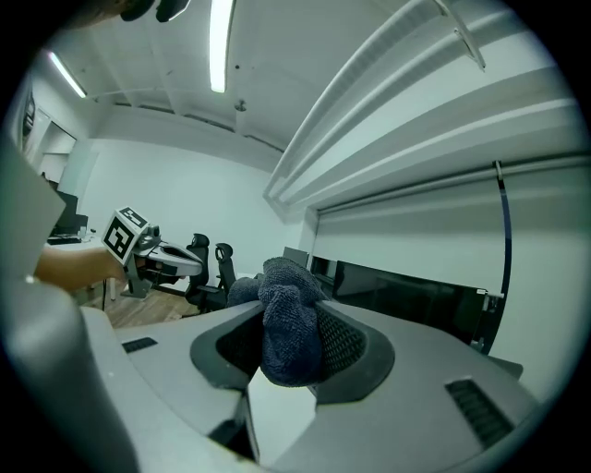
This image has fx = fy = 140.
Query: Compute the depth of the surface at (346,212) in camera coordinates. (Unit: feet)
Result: 4.6 ft
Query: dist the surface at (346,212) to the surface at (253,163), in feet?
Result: 6.7 ft
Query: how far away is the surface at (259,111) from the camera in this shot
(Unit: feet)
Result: 6.1 ft
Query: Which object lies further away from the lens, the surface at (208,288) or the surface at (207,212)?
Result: the surface at (207,212)
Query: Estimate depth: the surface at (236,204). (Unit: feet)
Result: 7.6 ft
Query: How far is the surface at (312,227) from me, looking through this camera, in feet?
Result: 6.1 ft
